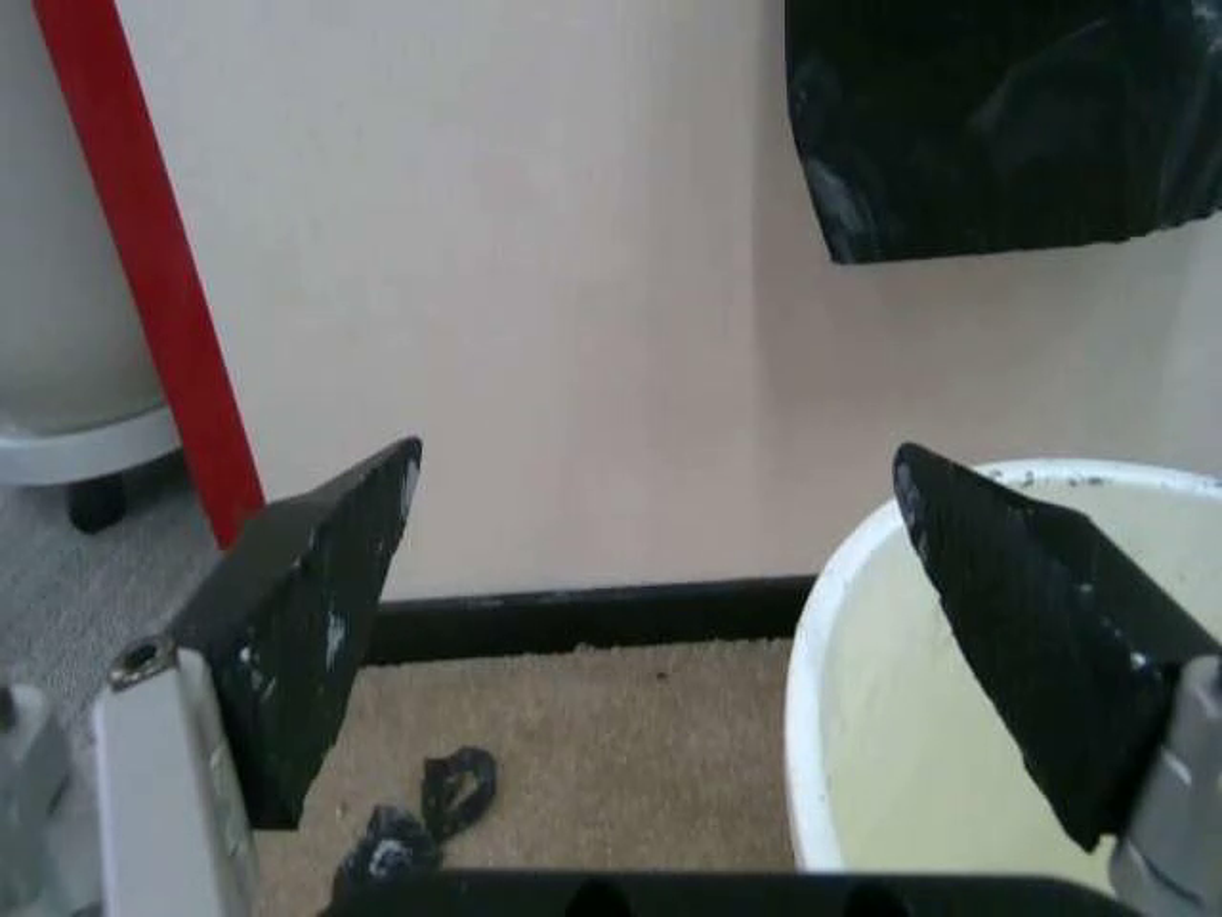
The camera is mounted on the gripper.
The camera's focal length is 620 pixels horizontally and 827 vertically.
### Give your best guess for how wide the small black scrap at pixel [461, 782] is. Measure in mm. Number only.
57

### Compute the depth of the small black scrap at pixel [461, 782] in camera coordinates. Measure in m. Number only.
0.49

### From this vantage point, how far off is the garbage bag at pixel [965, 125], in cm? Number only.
33

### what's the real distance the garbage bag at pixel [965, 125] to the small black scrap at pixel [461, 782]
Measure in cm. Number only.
47

